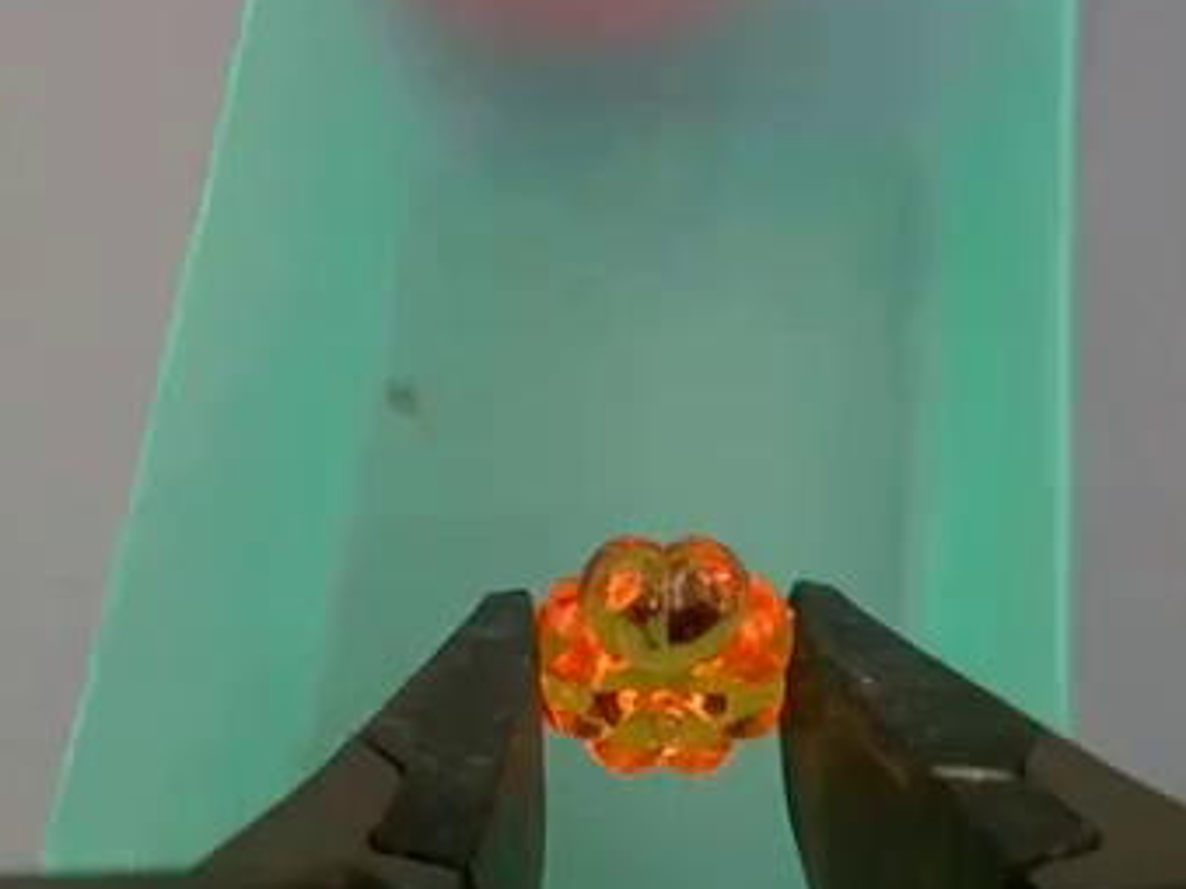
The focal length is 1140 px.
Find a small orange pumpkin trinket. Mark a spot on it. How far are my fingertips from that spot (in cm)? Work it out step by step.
Where the fingertips would meet: at (652, 662), depth ≈ 10.9 cm
Small orange pumpkin trinket: at (659, 656), depth ≈ 10.2 cm
Forward = object depth - fingertip depth = 10.2 - 10.9 = -0.7 cm
Right of the fingertips ≈ 0.0 cm
Down from the fingertips ≈ -0.2 cm
Total distance = sqrt(forward^2 + right^2 + down^2) = sqrt((-0.7)^2 + 0.0^2 + (-0.2)^2) = 0.7 cm
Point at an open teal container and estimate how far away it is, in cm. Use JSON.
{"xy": [620, 299], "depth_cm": 23.2}
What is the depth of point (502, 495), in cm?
22.3
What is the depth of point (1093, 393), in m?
0.211
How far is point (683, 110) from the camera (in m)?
0.242
